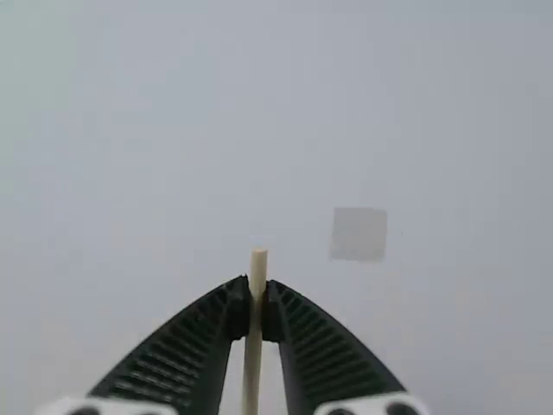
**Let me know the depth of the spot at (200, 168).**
42.1 centimeters

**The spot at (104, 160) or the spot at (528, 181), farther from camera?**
the spot at (104, 160)

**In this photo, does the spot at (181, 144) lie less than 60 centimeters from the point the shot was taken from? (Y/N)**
Y

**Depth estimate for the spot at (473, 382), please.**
38.9 centimeters

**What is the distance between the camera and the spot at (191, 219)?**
42.5 centimeters

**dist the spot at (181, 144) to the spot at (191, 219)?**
8.1 centimeters

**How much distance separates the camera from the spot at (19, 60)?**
44.4 centimeters

